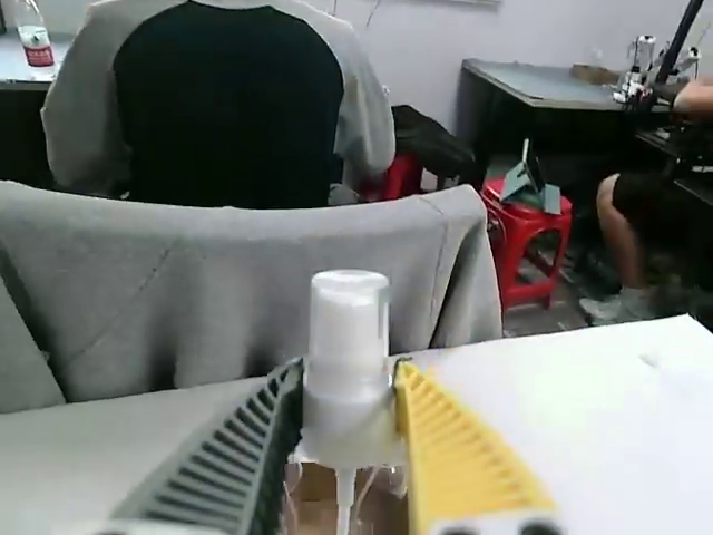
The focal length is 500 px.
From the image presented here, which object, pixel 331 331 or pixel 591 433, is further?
pixel 591 433

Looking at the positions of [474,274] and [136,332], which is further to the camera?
[474,274]

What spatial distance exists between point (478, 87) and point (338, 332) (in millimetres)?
2320

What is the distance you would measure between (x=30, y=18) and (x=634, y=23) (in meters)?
2.355

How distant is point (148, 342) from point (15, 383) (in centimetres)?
12.9

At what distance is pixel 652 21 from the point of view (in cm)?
227.2

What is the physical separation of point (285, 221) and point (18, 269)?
216 mm

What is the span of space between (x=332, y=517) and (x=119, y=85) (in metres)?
0.536

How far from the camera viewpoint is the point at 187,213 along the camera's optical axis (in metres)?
0.407

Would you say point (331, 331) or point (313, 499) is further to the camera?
point (313, 499)

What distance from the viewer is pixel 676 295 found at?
166.8 cm

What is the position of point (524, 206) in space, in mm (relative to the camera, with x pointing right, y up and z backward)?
(568, 214, -1709)

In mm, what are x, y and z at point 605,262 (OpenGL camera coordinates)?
(990, 30, -2010)

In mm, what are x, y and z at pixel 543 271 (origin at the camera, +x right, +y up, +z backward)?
(676, -5, -1828)

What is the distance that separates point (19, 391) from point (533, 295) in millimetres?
1597

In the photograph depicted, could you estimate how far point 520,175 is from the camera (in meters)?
1.715

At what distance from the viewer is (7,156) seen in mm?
1086

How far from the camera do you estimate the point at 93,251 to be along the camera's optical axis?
0.398 m

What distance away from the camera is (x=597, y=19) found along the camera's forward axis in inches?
87.02

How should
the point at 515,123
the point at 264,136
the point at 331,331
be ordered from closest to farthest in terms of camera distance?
1. the point at 331,331
2. the point at 264,136
3. the point at 515,123

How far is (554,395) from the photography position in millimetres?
554

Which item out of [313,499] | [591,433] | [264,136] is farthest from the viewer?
[264,136]

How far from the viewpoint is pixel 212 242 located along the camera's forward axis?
1.341 feet
